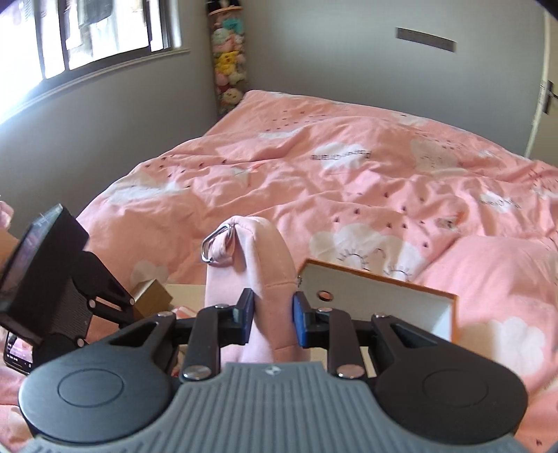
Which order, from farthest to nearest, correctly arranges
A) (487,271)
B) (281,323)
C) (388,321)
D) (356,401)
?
(487,271)
(281,323)
(388,321)
(356,401)

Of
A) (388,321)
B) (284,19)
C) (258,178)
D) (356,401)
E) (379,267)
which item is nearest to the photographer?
(356,401)

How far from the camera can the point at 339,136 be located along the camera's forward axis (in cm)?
73.4

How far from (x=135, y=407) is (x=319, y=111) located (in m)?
1.156

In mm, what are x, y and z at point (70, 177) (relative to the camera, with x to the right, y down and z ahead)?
(-1109, -309, 1061)

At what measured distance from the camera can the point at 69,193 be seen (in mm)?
1077

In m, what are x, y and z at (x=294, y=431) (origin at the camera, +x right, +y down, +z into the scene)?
(0.003, 0.037, 0.038)

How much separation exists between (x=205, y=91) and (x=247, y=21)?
70.2 cm

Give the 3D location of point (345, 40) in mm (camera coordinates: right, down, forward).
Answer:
(497, -1399, 1450)

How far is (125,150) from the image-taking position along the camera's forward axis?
1351mm

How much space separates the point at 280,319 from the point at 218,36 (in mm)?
2170

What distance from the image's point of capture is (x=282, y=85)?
1.865 metres

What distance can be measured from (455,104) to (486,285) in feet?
5.775

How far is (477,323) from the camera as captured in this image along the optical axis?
0.277 metres

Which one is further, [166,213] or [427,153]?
[427,153]

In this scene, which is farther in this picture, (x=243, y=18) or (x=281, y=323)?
(x=243, y=18)

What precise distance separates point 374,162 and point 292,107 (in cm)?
55.7

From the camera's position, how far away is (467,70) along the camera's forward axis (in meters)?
1.172

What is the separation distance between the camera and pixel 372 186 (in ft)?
1.963

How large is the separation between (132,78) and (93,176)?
642 millimetres

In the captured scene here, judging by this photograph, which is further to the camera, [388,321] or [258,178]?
[258,178]

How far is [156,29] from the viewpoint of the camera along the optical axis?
4.209 feet

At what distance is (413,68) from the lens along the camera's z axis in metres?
1.373
